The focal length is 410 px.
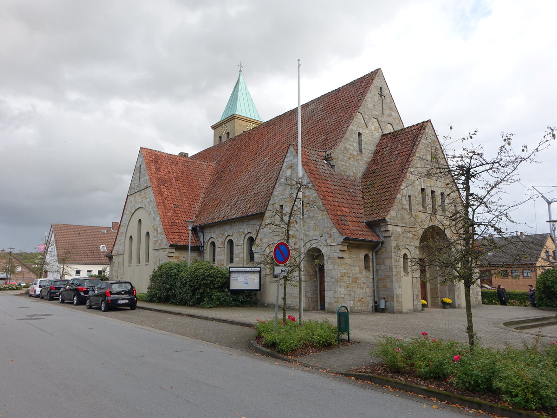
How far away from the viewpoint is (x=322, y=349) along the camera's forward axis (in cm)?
1030

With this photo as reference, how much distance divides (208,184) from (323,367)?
24.5 meters

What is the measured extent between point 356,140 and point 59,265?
1857 inches

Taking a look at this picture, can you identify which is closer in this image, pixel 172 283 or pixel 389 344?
pixel 389 344

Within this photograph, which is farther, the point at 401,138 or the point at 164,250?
the point at 164,250

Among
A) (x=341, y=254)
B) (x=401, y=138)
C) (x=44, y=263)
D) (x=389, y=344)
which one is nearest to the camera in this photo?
(x=389, y=344)

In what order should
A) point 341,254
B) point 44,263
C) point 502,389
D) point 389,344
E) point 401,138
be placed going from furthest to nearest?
point 44,263, point 401,138, point 341,254, point 389,344, point 502,389

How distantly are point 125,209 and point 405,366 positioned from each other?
95.1 feet

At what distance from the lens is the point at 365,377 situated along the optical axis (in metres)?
7.84

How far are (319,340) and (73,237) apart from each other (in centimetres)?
5734

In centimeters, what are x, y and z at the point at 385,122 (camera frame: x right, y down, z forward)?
(622, -505, 2394)

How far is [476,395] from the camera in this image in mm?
6602

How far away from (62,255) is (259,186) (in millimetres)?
34943

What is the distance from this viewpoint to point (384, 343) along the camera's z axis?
389 inches

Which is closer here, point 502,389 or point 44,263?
point 502,389

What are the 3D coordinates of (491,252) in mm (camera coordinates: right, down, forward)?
(4346, 884, 8359)

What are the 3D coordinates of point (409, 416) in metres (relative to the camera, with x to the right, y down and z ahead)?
(1.87, 2.97, 5.88)

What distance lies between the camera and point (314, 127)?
2456 centimetres

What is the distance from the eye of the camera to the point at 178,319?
55.8 ft

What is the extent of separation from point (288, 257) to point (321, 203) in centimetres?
771

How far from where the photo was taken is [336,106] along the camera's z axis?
24438 mm

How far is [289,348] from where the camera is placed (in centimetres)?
977

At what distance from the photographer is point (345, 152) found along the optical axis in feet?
69.5
